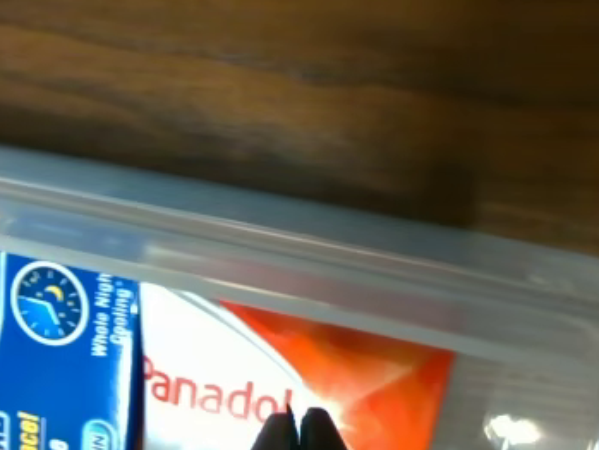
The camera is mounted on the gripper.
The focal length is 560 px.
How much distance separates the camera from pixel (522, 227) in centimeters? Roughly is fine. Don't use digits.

Fourteen centimetres

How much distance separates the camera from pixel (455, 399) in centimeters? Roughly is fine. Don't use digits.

Fifteen centimetres

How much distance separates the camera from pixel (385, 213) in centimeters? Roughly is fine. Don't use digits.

Fifteen centimetres

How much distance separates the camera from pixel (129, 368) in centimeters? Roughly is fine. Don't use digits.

Thirteen centimetres

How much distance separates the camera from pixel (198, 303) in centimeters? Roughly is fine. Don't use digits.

Twelve centimetres

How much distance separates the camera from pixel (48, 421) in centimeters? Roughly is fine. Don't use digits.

Thirteen centimetres

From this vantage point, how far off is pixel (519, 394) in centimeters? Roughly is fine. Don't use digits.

Fifteen centimetres

